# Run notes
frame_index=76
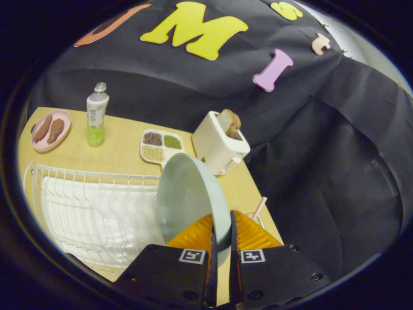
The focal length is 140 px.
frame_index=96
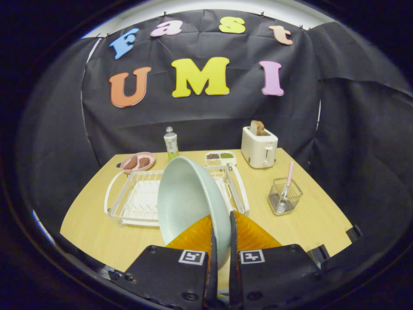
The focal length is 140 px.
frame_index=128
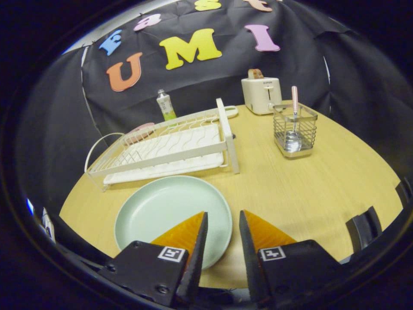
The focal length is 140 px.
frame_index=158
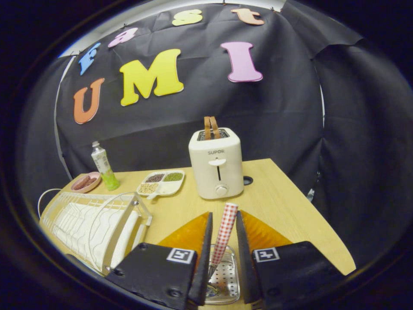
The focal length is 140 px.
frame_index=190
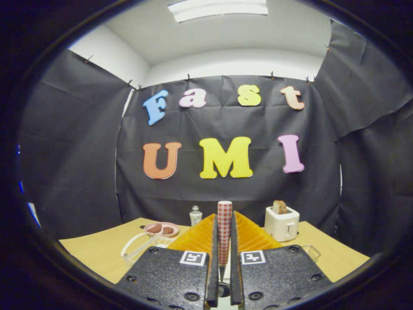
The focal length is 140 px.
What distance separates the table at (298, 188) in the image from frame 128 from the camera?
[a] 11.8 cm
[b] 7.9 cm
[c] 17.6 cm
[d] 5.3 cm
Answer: [c]
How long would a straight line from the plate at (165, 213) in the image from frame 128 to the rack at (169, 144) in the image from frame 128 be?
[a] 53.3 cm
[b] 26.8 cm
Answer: [b]
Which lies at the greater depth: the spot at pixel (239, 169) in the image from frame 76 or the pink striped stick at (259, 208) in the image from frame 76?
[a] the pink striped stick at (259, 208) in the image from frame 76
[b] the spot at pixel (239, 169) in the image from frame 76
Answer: [b]
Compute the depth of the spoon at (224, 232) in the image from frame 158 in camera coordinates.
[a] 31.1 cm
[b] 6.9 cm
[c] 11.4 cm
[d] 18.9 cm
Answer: [c]
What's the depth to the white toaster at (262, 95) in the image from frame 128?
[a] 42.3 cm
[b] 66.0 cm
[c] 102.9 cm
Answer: [a]
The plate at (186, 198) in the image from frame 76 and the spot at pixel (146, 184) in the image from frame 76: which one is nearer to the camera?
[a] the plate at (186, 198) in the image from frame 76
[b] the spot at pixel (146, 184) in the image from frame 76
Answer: [a]
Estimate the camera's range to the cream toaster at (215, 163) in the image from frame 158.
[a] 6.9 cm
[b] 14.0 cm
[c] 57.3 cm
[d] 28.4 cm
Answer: [d]
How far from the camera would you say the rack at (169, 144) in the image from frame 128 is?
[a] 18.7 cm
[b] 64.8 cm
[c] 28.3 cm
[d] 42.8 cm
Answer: [d]
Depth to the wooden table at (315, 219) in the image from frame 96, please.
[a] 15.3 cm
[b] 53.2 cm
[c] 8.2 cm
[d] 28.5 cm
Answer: [d]
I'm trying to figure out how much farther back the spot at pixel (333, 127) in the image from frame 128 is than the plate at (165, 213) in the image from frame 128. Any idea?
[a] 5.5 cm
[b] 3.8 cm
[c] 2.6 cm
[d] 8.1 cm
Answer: [d]
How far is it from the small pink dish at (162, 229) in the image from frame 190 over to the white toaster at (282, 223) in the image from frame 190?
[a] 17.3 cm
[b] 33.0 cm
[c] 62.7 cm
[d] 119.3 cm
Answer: [c]
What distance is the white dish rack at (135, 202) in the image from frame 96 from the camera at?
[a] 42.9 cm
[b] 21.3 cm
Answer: [a]
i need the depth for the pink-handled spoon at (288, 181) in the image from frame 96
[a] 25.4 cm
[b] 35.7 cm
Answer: [b]
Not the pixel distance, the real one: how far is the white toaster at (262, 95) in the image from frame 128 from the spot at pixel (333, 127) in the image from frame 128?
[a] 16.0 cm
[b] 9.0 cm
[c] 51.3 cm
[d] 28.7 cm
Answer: [d]
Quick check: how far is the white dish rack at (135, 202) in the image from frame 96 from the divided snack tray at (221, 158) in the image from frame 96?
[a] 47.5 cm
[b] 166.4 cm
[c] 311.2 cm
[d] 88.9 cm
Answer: [a]
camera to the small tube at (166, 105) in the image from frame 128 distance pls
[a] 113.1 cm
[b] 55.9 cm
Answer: [b]
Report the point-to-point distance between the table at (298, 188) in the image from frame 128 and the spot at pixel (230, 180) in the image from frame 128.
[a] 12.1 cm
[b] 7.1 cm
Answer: [a]
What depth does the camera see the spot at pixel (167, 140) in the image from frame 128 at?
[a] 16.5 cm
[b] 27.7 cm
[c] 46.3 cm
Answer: [c]
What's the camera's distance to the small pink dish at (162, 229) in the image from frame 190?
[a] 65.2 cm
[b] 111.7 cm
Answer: [a]
